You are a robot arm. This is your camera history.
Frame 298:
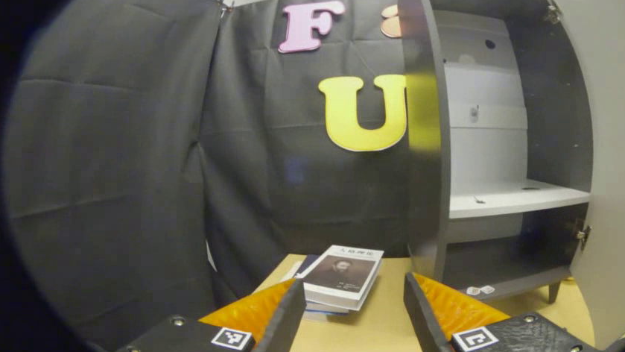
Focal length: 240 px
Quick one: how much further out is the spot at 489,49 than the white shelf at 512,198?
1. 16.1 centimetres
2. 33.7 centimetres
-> 1.
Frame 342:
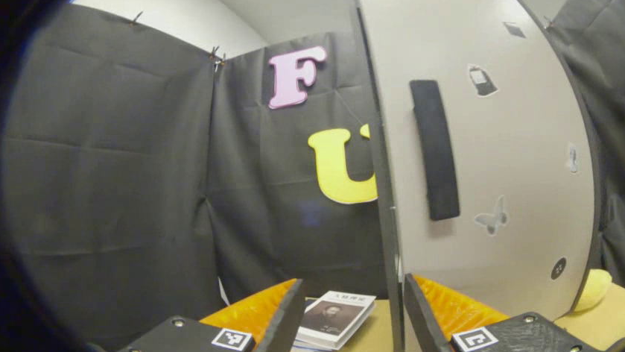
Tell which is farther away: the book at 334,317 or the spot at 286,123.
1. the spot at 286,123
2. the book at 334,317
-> 1.
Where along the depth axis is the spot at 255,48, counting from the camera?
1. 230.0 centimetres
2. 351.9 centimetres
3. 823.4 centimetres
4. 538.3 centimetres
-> 1.
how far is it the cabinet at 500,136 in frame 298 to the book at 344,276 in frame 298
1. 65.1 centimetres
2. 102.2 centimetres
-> 1.
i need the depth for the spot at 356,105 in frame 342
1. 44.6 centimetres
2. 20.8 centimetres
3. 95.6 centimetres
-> 3.
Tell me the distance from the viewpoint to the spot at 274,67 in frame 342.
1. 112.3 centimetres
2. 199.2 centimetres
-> 1.
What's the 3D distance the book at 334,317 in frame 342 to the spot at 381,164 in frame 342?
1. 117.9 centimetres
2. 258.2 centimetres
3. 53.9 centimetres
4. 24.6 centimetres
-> 3.
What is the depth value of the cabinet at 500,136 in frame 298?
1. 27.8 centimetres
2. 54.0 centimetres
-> 2.
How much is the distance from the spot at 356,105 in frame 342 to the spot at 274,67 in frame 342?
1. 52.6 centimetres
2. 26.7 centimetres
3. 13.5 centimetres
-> 1.
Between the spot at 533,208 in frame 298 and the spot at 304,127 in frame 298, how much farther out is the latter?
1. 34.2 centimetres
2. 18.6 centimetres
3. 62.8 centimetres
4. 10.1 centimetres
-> 3.
